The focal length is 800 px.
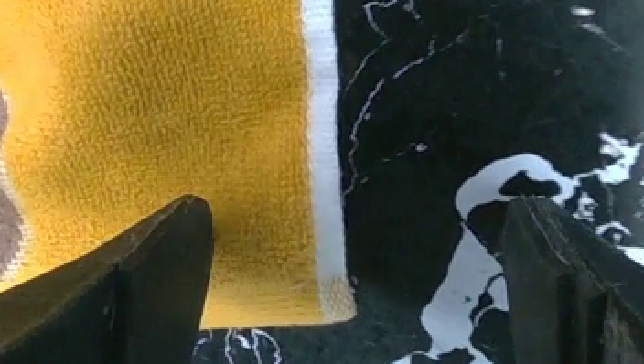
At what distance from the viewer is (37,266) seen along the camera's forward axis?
0.568 ft

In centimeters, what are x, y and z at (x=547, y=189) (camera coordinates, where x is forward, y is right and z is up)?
(14.7, 4.3, -0.1)

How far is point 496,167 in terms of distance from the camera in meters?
0.147

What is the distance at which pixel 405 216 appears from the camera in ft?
0.512

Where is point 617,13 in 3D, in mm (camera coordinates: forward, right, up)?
(129, 50, 29)

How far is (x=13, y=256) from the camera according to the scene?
0.173 m

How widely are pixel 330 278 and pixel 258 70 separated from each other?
0.044m

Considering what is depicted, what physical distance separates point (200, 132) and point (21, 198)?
0.042m

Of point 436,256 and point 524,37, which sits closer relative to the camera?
point 524,37

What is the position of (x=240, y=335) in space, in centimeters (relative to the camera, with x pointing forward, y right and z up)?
(17.9, -1.7, -3.3)

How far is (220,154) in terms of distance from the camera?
0.154 meters

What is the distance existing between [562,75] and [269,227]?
0.206ft

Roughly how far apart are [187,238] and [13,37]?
53 millimetres

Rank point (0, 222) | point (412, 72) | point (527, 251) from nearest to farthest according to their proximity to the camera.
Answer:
1. point (527, 251)
2. point (412, 72)
3. point (0, 222)

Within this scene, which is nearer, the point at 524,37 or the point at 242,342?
the point at 524,37

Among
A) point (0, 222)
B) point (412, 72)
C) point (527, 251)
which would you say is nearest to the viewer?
point (527, 251)

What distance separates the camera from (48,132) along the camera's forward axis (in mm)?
157

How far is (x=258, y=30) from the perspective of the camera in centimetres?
14.1

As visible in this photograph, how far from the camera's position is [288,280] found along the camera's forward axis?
161mm

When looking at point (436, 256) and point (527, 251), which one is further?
point (436, 256)

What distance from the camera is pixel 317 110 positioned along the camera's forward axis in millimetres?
146

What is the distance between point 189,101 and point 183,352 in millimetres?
46
